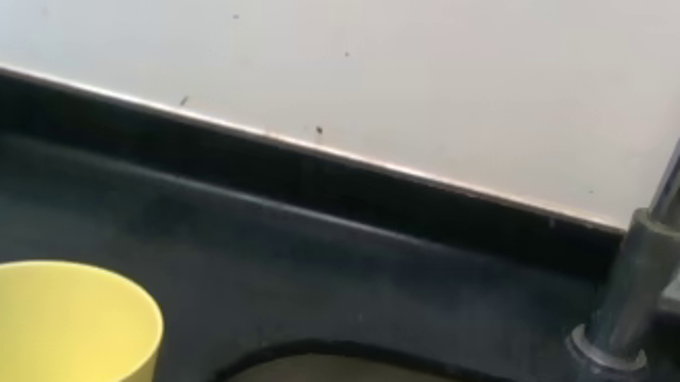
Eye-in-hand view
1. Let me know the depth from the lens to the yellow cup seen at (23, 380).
roughly 280 millimeters
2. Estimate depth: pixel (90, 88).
roughly 517 millimeters
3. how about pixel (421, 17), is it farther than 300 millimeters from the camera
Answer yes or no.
yes
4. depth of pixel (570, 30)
roughly 434 millimeters
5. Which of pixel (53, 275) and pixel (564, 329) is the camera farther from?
pixel (564, 329)
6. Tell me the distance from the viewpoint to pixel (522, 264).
roughly 482 millimeters
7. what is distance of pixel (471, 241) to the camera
roughly 485 millimeters
